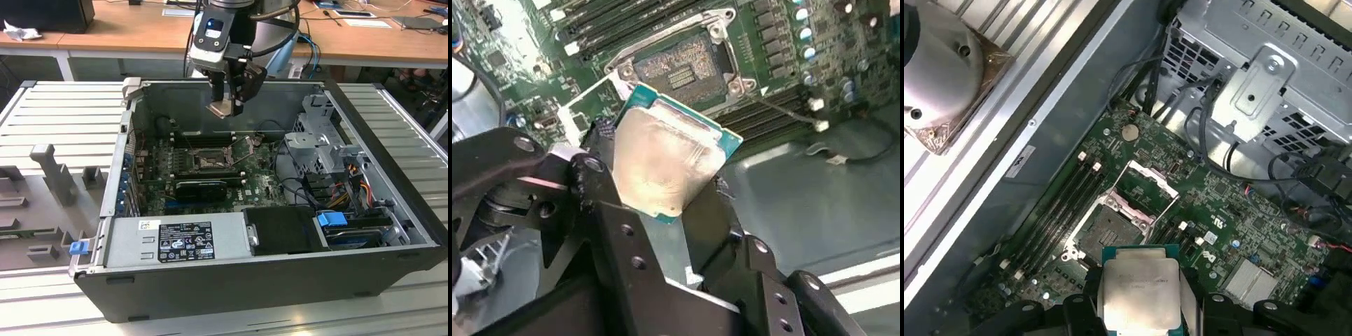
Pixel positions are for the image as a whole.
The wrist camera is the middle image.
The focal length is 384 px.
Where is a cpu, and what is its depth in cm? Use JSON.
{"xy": [667, 155], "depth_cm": 14.3}
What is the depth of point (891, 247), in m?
0.212
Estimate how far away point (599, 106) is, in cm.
30.9
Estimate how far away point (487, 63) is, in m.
0.291
